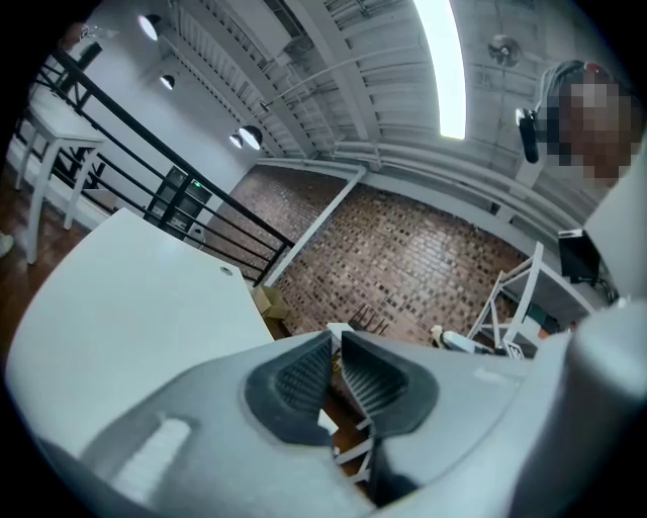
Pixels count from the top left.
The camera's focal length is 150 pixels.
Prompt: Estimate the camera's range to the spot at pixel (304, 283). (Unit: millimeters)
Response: The spot at pixel (304, 283) sits about 1863 millimeters away.

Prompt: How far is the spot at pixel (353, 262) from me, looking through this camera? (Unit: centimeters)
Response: Around 170 centimeters.

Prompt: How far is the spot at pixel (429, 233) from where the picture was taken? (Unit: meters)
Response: Maybe 1.43 meters.

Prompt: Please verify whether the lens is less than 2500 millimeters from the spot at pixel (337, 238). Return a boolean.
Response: true

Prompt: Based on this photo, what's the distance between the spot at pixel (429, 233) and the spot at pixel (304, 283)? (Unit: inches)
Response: My estimate is 61 inches.

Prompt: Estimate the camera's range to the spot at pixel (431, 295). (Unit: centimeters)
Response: Somewhere near 121 centimeters.

